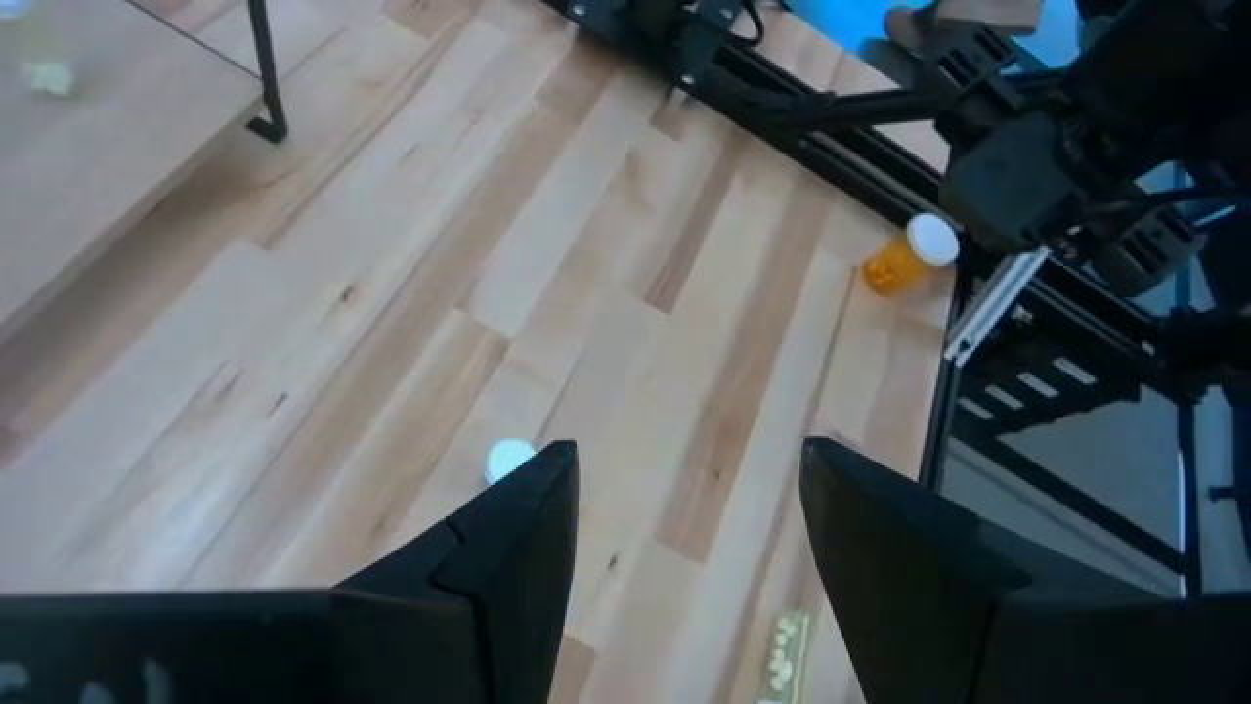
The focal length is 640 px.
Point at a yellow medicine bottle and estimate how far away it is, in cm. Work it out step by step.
Pixel: (923, 251)
Endpoints: (893, 238), (925, 273)
Size in pixels = √((925 - 893)² + (273 - 238)²) = 47 px
Real size ≈ 3.8 cm
Depth = focal length × real size / size in pixels = 640 × 3.8 / 47 = 51.7 cm
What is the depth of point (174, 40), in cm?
36.5
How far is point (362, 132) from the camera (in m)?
0.439
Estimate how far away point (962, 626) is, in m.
0.063
